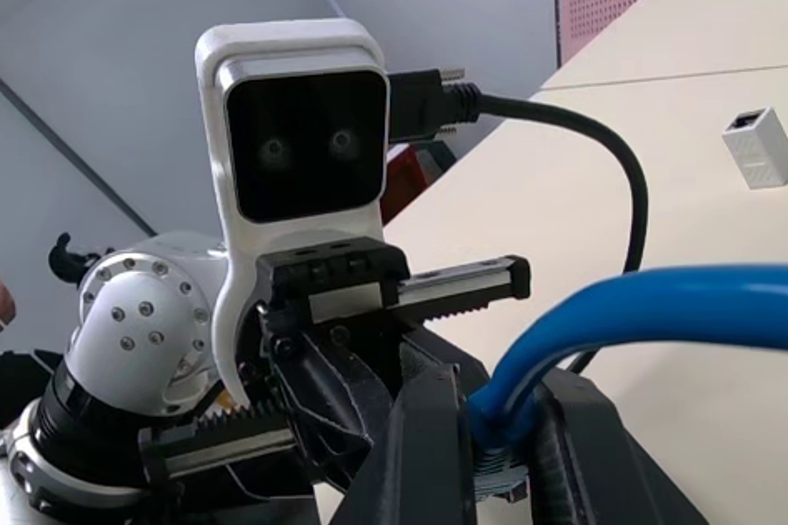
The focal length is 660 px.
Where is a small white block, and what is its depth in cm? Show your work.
Pixel: (760, 147)
Edges: (743, 114), (779, 186)
Size in the image = √((779 - 743)² + (186 - 114)²) = 80 px
Physical size ≈ 3.8 cm
Depth = focal length × physical size / size in the image = 660 × 3.8 / 80 = 31.4 cm
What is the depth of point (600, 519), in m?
0.06
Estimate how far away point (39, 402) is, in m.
0.27
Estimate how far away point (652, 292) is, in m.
0.06
